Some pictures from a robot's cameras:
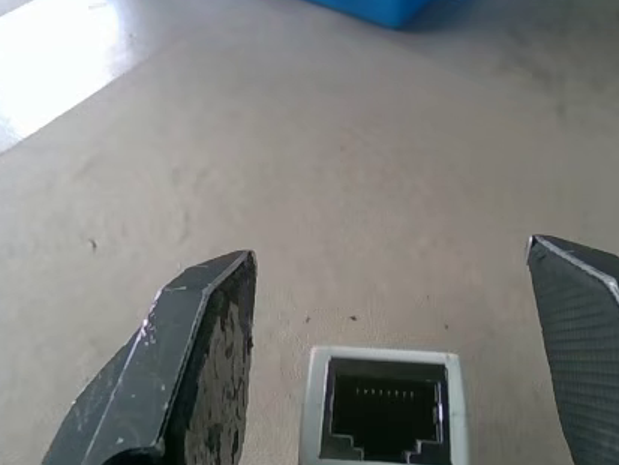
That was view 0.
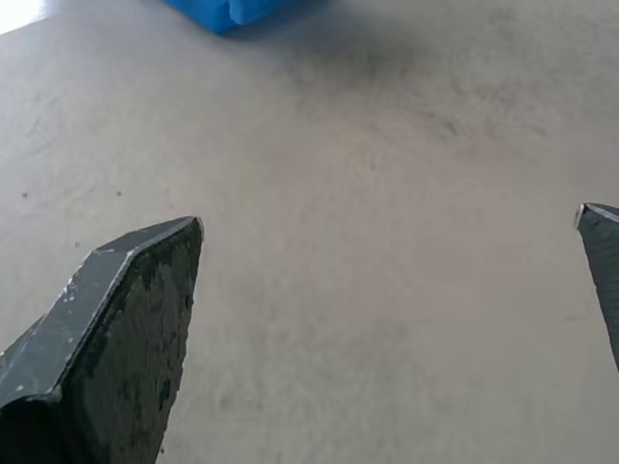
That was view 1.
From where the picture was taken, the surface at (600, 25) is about 35.4 cm away.
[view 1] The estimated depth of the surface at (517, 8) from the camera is 34.4 cm.
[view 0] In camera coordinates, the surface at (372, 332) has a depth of 11.8 cm.
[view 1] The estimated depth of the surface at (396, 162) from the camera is 22.7 cm.
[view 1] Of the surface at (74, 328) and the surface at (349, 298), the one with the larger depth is the surface at (349, 298).
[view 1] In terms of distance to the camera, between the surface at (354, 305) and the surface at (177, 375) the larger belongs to the surface at (354, 305).
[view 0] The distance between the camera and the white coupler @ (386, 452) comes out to 7.4 cm.
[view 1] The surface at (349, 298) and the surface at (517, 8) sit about 26.9 cm from each other.
